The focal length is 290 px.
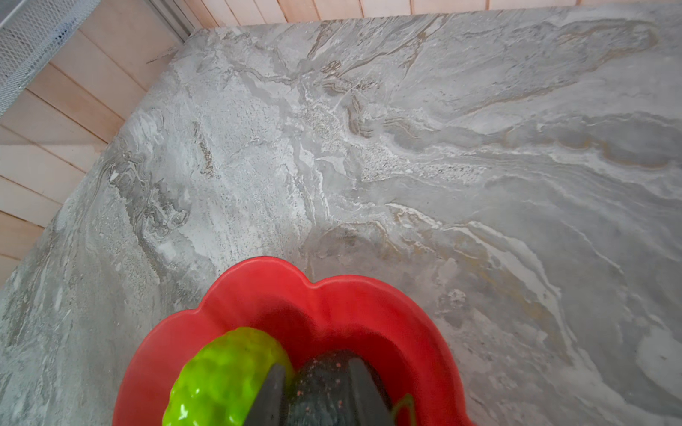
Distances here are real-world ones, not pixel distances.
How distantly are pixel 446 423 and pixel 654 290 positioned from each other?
0.391 feet

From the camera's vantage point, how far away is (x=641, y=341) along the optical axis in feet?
0.483

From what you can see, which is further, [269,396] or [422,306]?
[422,306]

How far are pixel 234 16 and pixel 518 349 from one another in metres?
0.571

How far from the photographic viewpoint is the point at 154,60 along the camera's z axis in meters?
0.557

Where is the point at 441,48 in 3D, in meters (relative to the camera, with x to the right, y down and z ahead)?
(0.088, -0.139, 0.269)

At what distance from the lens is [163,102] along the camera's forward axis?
0.457 metres

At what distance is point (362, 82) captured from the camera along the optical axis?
29.0cm

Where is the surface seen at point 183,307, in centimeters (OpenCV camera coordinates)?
(-14.8, 8.3, 25.6)

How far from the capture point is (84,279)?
336 mm

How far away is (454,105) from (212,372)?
23.9 centimetres

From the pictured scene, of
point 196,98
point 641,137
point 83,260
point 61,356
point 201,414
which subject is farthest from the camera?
point 196,98

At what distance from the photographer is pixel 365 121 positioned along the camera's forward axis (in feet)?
0.876

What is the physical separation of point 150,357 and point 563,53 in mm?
356

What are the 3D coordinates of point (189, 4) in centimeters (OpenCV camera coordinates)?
(-28.4, -36.5, 51.2)

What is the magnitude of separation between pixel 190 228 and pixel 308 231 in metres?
0.147

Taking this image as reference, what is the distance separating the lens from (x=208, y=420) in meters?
0.124

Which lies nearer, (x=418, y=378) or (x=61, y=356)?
(x=418, y=378)

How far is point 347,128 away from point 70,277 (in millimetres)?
402

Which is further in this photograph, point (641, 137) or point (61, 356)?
point (61, 356)

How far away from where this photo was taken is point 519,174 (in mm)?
198

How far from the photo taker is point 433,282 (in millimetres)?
189

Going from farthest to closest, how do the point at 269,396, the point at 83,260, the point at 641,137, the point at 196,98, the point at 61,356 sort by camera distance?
1. the point at 196,98
2. the point at 83,260
3. the point at 61,356
4. the point at 641,137
5. the point at 269,396
